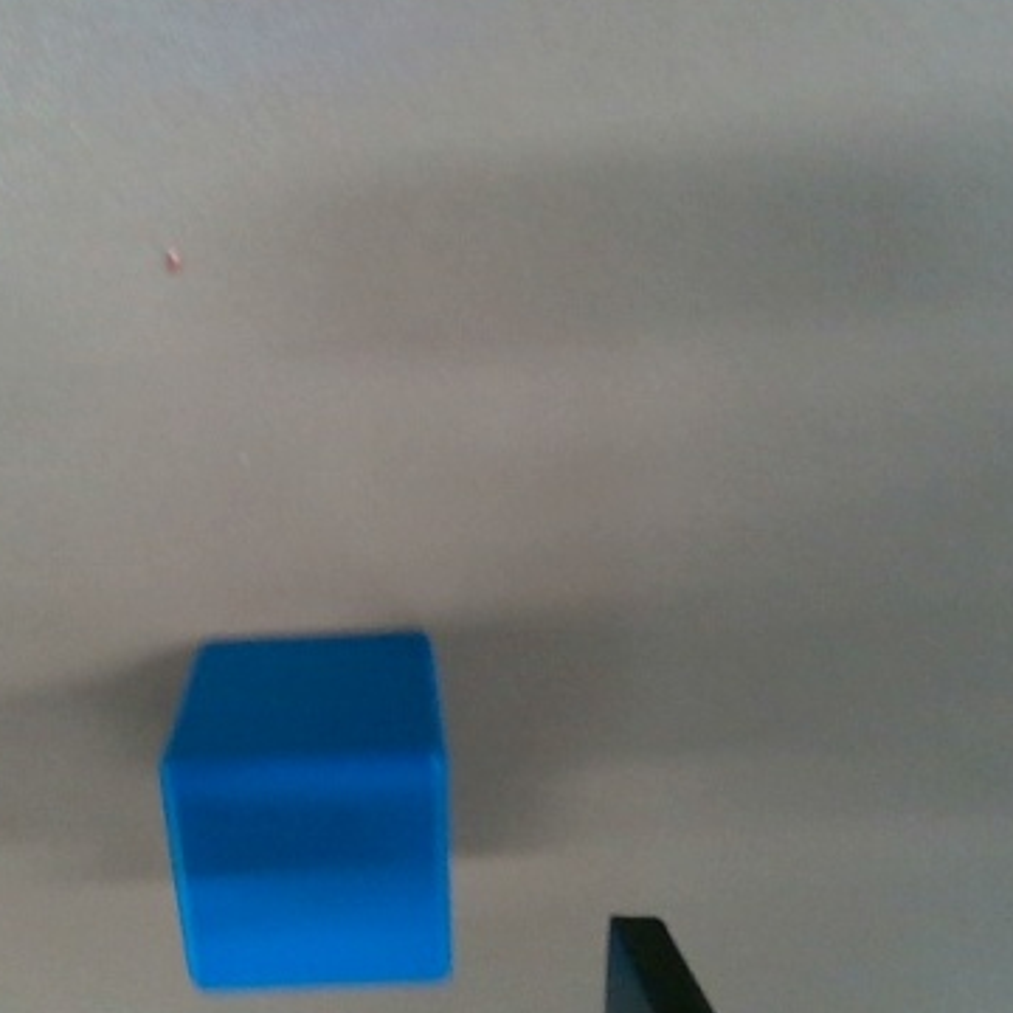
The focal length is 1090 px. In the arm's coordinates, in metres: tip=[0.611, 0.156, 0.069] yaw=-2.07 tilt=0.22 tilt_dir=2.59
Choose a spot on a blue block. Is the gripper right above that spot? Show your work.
Blue block: at (302, 761)
Going straight down, the gripper lands at: (307, 847)
Error right in the image ≈ -0.001 m
Error up in the image ≈ 0.016 m
Image right, in the arm's axes = (cos(yaw), sin(yaw)) = (cos(-2.07), sin(-2.07)) = (-0.479, -0.878)
Image up, in the arm's axes = (-sin(yaw), cos(yaw)) = (0.878, -0.479)
Move = error right × image right + error up × image up = -0.001 × (-0.479, -0.878) + 0.016 × (0.878, -0.479) = (0.015, -0.007) m
New position = tip + move = (0.611, 0.156) + (0.015, -0.007) = (0.626, 0.149) m
Length of the move = √(0.015² + (-0.007)²) = 0.017 m
Lined up (within 0.02 m)? 0.017 < 0.02, so yes
